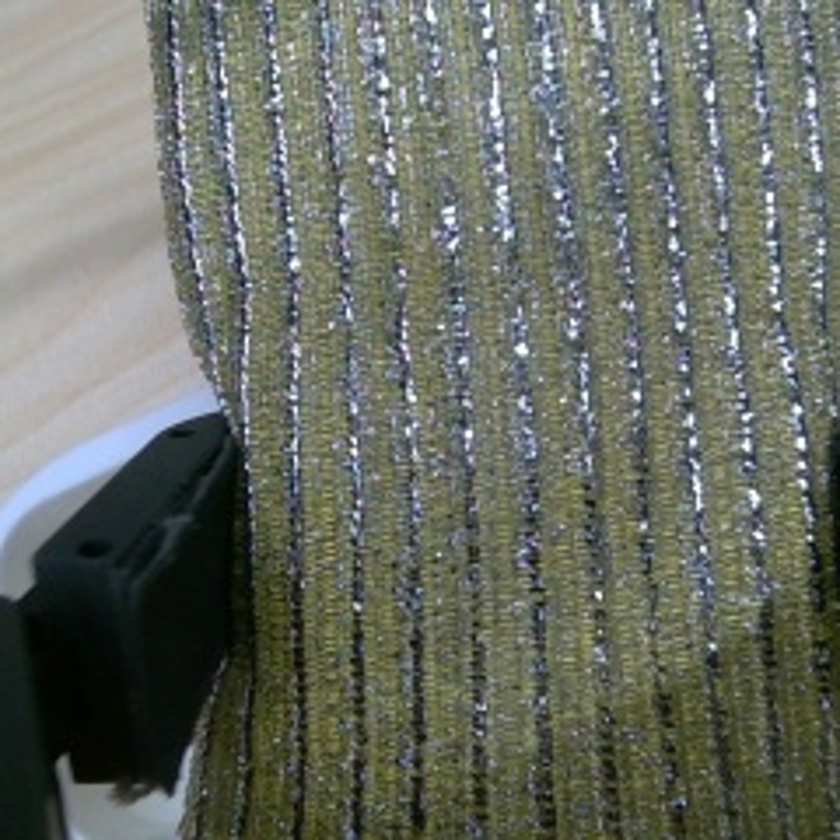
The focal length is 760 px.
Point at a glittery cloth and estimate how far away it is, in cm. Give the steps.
Position in the image: (516, 197)
Edges: (241, 432), (839, 404)
Apparent size = sqrt((839 - 241)^2 + (432 - 404)^2) = 599 px
True size: about 6.3 cm
Depth = focal length * true size / apparent size = 760 * 6.3 / 599 = 8.0 cm
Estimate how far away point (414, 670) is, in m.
0.08
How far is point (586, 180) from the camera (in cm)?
7.9
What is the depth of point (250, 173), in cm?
7.9
